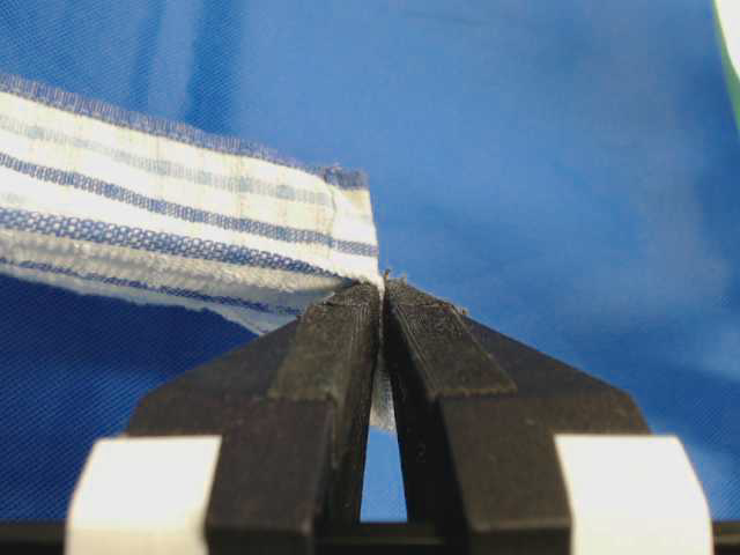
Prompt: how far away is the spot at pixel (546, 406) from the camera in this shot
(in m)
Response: 0.076

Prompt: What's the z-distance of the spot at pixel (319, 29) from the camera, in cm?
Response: 28.1

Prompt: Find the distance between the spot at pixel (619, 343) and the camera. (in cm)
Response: 29.0

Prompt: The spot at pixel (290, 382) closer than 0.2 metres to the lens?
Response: yes

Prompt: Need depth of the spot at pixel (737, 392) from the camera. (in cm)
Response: 30.4

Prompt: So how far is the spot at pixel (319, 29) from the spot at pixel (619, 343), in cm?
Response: 16.9

